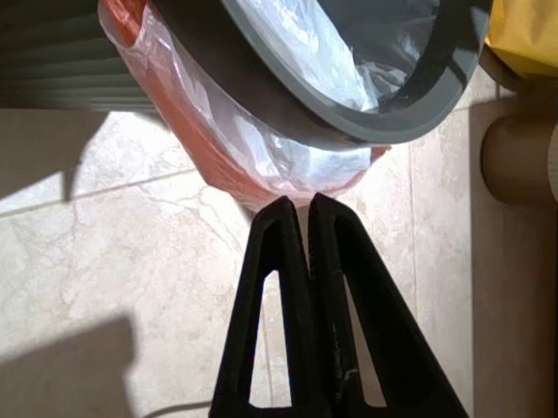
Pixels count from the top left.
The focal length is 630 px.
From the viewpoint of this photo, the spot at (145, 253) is 51 cm away.
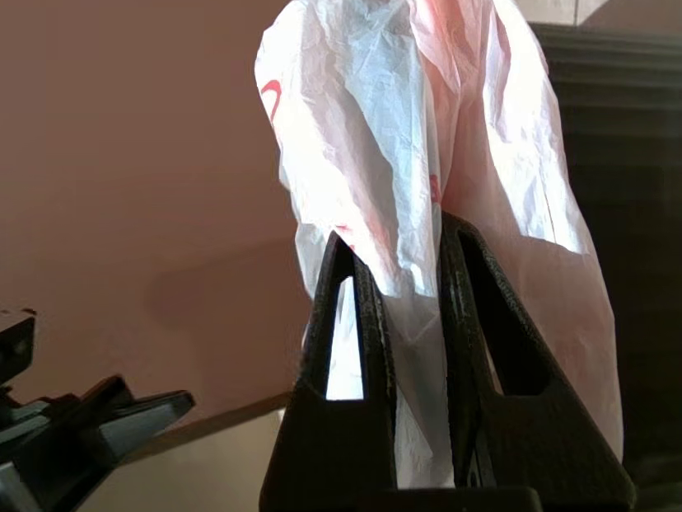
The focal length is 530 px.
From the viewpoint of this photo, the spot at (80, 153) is 54 cm away.
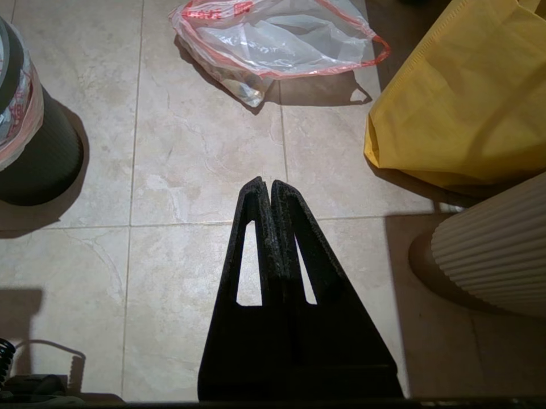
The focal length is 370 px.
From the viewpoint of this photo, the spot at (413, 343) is 61 cm away.
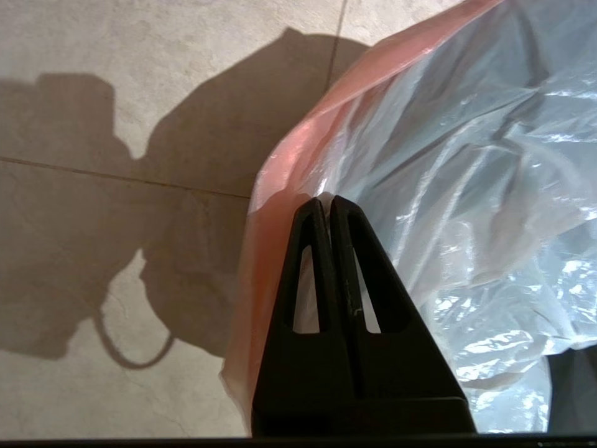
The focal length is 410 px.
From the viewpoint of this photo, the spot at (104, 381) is 37 cm away.
